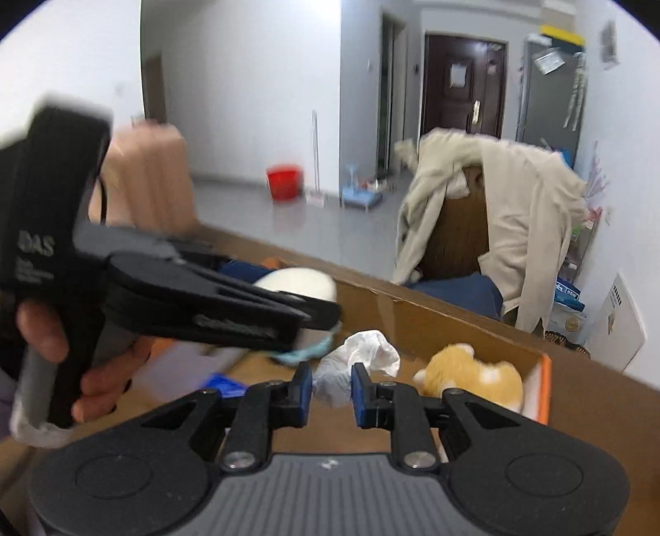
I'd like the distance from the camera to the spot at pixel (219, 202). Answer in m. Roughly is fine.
2.83 meters

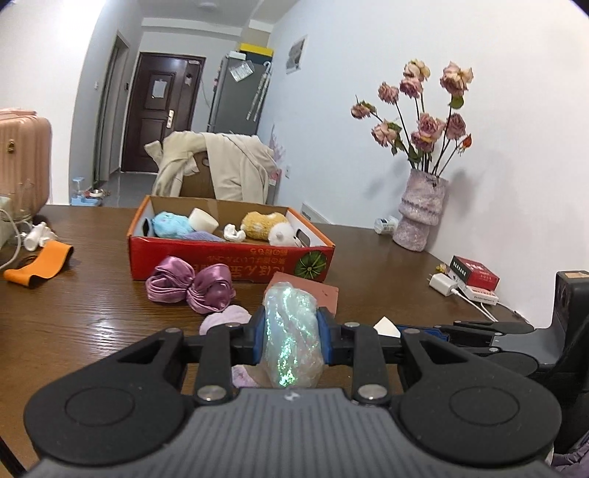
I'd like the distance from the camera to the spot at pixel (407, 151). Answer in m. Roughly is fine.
0.73 meters

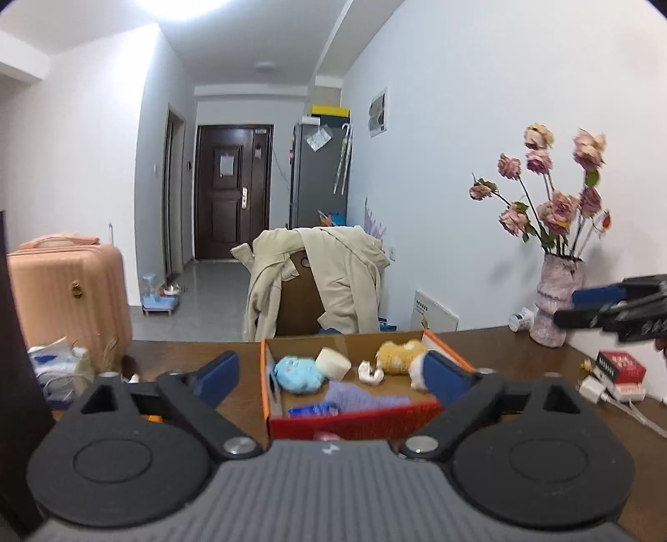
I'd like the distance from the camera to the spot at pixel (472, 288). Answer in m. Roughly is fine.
1.17 meters

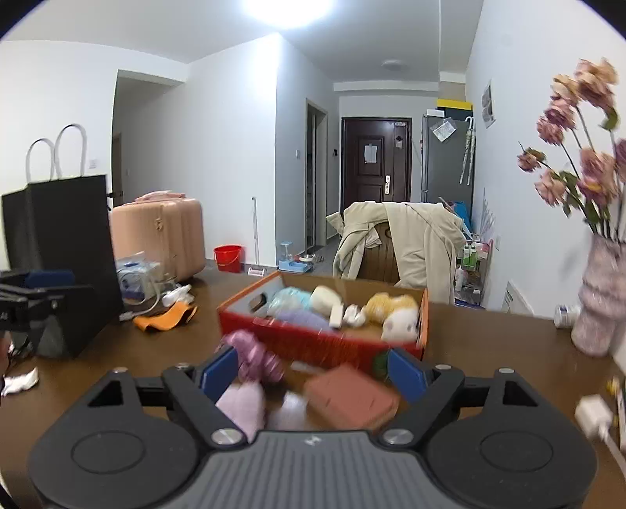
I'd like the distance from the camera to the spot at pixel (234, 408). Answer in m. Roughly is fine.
0.29 meters

